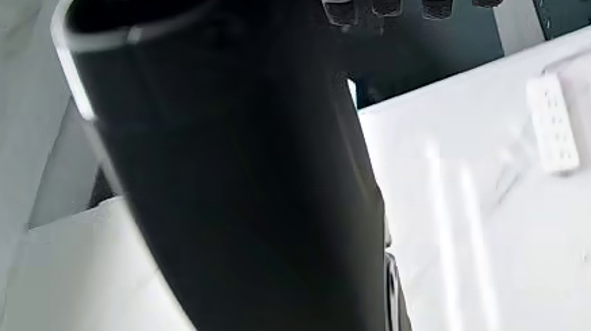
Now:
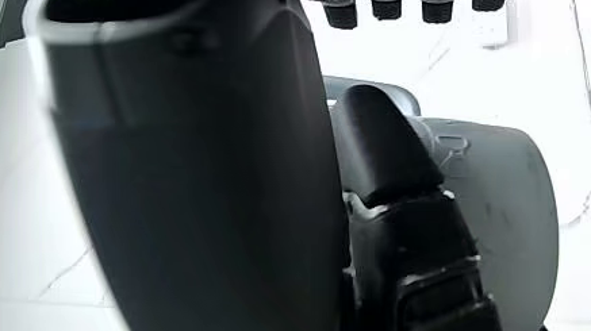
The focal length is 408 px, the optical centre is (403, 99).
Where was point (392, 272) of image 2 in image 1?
out of view
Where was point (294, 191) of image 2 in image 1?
on the gripper
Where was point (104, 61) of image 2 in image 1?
on the gripper
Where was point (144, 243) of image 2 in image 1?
on the gripper
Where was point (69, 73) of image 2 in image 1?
on the gripper
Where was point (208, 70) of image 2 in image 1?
on the gripper
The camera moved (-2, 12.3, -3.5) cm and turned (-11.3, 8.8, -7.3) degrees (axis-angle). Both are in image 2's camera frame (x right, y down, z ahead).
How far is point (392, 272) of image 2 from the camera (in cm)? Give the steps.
In image 1: out of view, so can't triangulate
Depth by eye ≈ 7.3 cm
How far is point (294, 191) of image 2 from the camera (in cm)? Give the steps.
In image 1: it moves with the camera, so can't triangulate
Depth by eye ≈ 6.0 cm
